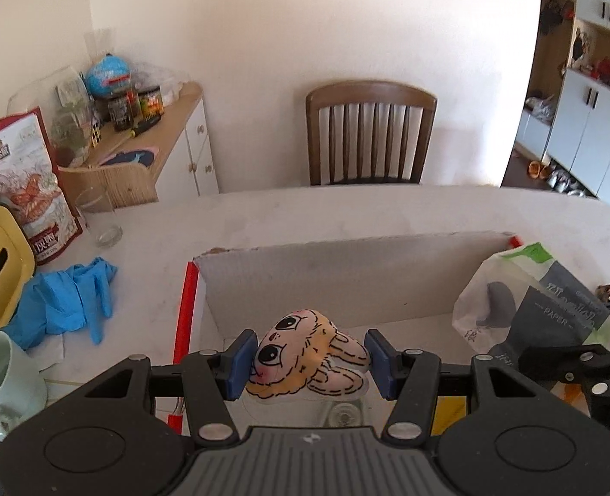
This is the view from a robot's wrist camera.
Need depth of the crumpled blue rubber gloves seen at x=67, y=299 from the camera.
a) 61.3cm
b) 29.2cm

b)

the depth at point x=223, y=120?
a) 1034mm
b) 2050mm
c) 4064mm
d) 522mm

a)

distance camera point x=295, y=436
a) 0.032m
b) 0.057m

b)

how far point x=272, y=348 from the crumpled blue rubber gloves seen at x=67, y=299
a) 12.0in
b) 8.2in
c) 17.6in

a)

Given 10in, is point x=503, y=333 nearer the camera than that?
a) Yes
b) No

a)

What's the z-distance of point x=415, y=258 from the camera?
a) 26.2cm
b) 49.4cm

a)

